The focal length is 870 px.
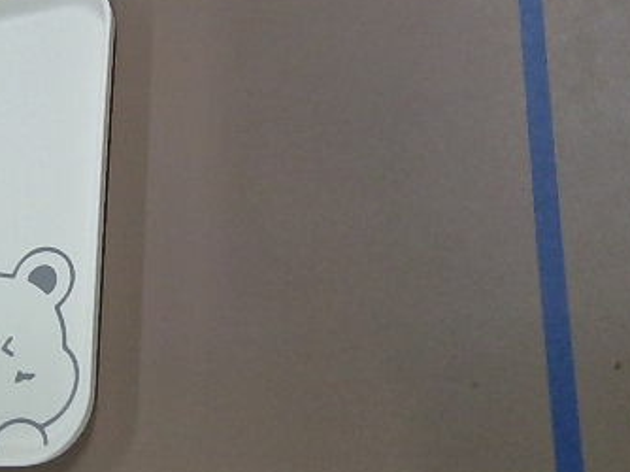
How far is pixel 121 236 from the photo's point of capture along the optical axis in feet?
1.406

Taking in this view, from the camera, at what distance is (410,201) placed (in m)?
0.401

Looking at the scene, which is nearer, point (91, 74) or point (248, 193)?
point (248, 193)

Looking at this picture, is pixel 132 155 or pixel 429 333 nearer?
pixel 429 333

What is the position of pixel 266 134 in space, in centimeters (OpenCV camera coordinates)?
(-2.4, -4.9, 43.0)

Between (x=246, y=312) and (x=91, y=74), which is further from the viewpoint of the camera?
(x=91, y=74)

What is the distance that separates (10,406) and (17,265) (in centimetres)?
7.4

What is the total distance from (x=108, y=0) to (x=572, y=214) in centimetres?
26.1

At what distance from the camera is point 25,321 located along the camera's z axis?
42.2 cm

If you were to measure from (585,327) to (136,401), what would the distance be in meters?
0.197

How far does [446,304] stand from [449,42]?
127mm

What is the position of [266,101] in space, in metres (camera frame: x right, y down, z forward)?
(-0.024, -0.066, 0.436)

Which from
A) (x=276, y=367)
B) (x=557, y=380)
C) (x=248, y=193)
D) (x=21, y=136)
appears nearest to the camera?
(x=557, y=380)

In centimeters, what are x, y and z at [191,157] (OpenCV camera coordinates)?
(-6.2, -3.9, 43.5)

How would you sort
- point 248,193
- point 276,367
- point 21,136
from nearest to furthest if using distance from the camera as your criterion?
1. point 276,367
2. point 248,193
3. point 21,136

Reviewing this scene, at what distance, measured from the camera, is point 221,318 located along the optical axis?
0.401 meters

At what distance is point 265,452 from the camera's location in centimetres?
37.5

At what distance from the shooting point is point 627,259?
372 mm

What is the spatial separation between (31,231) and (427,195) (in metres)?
0.200

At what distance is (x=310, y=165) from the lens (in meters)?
0.419

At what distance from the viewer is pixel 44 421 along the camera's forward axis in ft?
1.312

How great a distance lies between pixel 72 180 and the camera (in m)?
0.445

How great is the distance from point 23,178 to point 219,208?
114 mm
